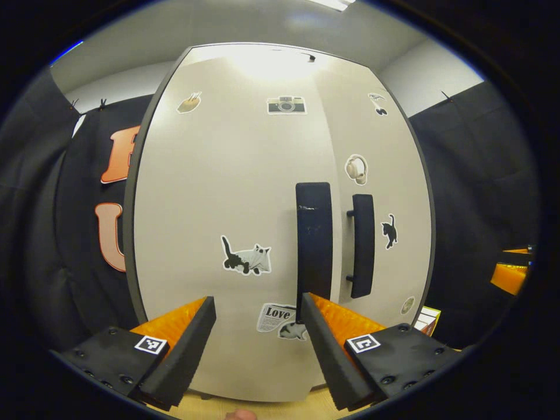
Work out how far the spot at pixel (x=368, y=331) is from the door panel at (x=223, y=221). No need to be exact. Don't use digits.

Seventeen centimetres.

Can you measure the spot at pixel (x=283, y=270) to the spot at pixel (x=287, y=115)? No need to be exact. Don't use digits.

Twenty-two centimetres.

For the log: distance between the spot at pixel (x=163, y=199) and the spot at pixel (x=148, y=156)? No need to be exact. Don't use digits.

Eight centimetres.

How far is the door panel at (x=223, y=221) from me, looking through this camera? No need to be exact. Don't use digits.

Nineteen centimetres.

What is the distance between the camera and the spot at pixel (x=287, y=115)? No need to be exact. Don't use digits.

Twenty-two centimetres.

